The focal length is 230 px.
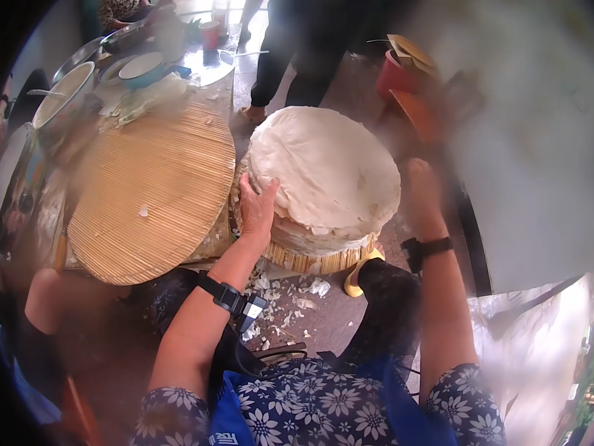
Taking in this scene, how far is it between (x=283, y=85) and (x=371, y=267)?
84.4 centimetres

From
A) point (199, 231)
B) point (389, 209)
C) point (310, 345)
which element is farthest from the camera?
point (310, 345)

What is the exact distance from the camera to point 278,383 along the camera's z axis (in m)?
0.254

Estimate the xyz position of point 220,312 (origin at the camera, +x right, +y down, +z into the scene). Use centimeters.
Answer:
(-11.6, 13.1, 30.7)

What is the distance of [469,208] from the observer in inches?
39.82

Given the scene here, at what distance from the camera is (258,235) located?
35.6 centimetres

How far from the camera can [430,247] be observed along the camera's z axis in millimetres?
361

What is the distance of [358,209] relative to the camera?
44.8 cm

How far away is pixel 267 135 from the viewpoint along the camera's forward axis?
1.526 ft

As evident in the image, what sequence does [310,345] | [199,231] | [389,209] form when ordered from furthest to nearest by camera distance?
[310,345] → [389,209] → [199,231]

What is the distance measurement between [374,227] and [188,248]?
36.4cm

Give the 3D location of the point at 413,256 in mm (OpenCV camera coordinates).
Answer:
(225, 67, 397)

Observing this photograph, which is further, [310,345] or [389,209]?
[310,345]

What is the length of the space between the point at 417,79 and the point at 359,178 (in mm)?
1055

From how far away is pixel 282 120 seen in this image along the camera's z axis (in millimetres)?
495

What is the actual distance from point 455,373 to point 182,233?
45.2cm

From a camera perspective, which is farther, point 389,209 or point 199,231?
point 389,209

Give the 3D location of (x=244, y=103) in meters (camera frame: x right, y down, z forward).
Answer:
(-0.287, -0.617, 1.052)

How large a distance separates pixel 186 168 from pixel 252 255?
213 mm

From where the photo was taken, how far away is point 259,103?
94.8cm

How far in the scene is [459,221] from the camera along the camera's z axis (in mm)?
1056

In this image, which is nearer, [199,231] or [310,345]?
[199,231]

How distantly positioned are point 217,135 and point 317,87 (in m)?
0.490
